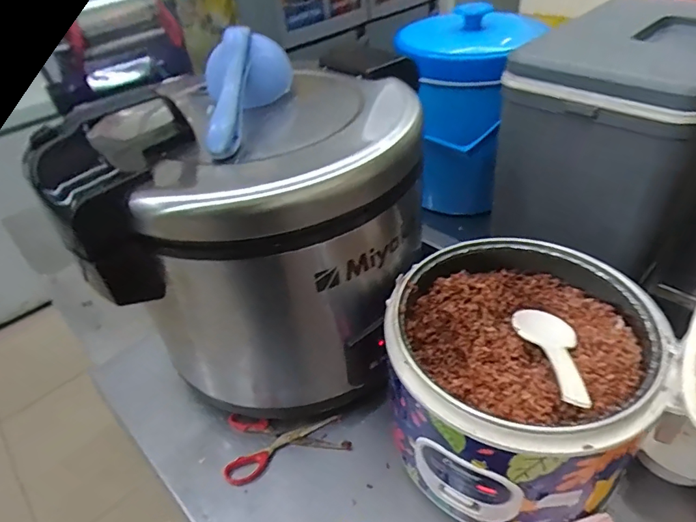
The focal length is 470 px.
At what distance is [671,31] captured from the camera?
0.620m

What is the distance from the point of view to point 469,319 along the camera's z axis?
1.624 ft

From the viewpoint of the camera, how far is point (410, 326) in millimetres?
484

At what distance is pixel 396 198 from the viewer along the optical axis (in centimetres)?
45.8

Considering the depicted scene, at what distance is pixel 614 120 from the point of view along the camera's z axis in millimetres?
552

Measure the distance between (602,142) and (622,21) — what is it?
21.5cm

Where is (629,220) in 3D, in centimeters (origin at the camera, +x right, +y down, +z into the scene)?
(34.8, -5.0, 58.3)

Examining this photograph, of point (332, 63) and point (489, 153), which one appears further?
point (489, 153)

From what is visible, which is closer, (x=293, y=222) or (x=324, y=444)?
(x=293, y=222)

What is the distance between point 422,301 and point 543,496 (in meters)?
0.210

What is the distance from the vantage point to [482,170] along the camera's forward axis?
79.2cm

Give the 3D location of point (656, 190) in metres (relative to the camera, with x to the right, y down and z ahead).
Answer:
(0.366, -0.084, 0.559)

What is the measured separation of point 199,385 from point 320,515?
219 millimetres

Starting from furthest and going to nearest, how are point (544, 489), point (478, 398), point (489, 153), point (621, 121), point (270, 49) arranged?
point (489, 153), point (621, 121), point (270, 49), point (478, 398), point (544, 489)

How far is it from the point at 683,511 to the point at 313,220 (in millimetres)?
491

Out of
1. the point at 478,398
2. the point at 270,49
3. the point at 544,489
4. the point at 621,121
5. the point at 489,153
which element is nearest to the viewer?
the point at 544,489

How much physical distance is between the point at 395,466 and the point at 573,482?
21.5 cm

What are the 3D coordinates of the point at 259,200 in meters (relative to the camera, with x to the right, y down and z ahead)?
(-0.076, -0.052, 0.406)

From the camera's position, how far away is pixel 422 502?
0.517 meters

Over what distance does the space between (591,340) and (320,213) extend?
306mm

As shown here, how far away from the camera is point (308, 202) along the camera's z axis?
1.346ft

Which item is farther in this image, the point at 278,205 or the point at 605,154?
the point at 605,154

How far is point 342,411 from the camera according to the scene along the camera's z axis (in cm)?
60.0
